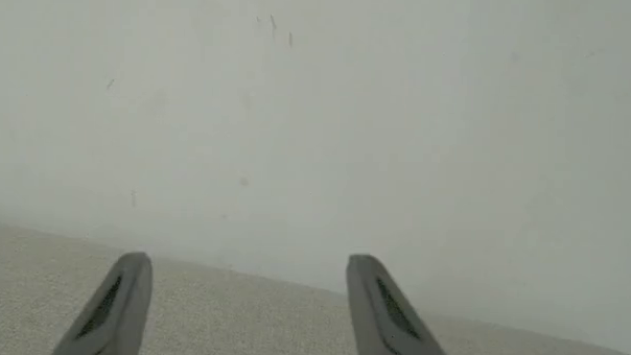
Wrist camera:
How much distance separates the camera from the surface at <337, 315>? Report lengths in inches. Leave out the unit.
16.5
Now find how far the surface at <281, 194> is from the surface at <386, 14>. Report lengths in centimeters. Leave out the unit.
20.6
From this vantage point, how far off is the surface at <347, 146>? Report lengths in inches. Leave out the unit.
20.9
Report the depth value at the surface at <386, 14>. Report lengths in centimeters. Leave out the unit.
47.9
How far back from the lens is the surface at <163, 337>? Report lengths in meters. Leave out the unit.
0.340
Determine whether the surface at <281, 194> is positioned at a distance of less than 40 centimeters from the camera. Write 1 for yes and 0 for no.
0
